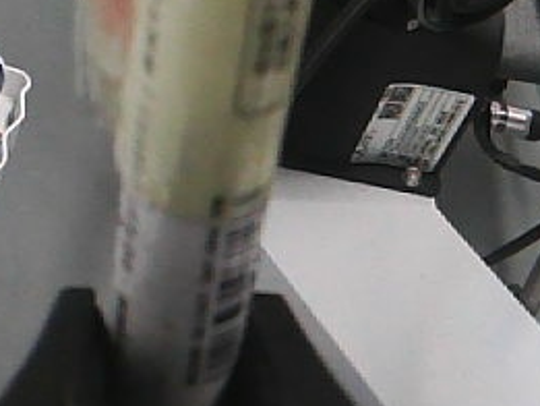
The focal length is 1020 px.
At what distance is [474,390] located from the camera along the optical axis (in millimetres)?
465

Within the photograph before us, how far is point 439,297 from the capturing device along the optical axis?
0.479 metres

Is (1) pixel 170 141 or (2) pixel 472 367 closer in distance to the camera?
(1) pixel 170 141

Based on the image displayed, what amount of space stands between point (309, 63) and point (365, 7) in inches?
1.15

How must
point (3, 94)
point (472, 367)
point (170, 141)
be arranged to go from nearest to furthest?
point (170, 141)
point (472, 367)
point (3, 94)

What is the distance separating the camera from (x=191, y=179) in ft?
0.278

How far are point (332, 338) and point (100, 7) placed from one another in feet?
1.215

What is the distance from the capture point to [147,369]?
98 millimetres

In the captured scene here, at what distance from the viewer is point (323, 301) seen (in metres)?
0.458

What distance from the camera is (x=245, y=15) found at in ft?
0.250

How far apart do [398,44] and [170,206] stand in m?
0.347

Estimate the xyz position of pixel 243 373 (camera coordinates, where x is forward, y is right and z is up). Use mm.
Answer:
(100, -3, -16)

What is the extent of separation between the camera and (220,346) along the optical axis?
0.321 feet

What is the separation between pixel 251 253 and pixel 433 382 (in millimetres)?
379

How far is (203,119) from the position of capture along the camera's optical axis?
0.082 meters

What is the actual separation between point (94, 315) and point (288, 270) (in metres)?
0.355

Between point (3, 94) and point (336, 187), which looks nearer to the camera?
point (336, 187)

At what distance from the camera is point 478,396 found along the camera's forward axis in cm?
46.4

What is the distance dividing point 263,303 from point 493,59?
34.8 centimetres

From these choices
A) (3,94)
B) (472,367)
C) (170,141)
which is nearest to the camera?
(170,141)

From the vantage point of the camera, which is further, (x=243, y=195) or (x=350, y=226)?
(x=350, y=226)

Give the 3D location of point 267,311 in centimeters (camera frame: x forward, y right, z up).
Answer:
(10.9, 0.0, -1.1)

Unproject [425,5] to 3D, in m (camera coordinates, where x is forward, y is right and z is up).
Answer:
(0.400, 0.061, 0.077)
